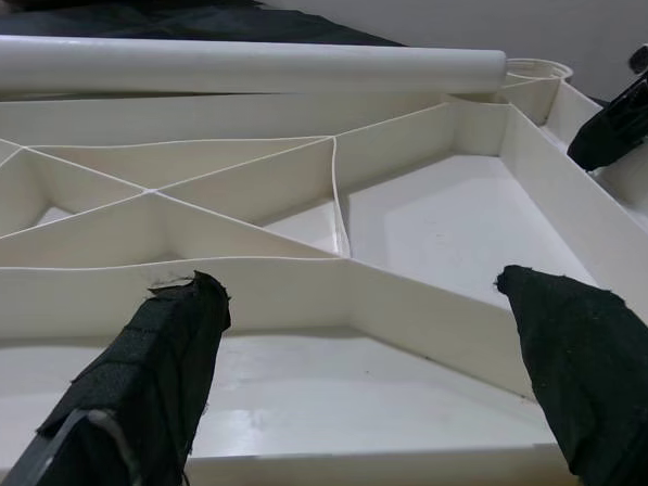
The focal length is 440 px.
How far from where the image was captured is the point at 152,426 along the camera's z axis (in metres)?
0.067

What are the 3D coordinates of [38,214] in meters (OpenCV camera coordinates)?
(-0.155, -0.015, 0.243)

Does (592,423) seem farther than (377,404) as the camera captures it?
No

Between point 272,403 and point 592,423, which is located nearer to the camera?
point 592,423

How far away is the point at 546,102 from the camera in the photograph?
333 mm

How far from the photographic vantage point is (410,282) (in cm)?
15.3

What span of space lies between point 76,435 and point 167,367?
1.7 cm

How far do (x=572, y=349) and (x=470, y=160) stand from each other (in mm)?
257

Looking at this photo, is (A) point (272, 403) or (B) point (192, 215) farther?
(B) point (192, 215)

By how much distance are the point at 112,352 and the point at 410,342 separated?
0.120 meters

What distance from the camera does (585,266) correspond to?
0.216m

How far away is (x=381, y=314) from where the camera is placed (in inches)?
6.58

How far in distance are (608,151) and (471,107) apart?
3.45 inches

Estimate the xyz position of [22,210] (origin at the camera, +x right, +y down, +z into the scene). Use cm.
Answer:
(-15.6, -1.6, 23.2)

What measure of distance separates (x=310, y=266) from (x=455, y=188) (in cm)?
15.2

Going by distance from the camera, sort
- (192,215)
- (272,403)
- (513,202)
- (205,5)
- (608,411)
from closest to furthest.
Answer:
(608,411), (272,403), (192,215), (513,202), (205,5)

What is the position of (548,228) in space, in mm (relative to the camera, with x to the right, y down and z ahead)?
(125, -8, 246)

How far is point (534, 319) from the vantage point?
0.290ft

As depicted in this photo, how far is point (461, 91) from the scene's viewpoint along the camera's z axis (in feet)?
0.950

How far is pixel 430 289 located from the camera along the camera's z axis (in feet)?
0.496

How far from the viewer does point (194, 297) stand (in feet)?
0.282

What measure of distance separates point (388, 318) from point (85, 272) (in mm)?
109

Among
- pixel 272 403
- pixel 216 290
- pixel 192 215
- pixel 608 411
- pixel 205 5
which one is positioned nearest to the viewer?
pixel 608 411
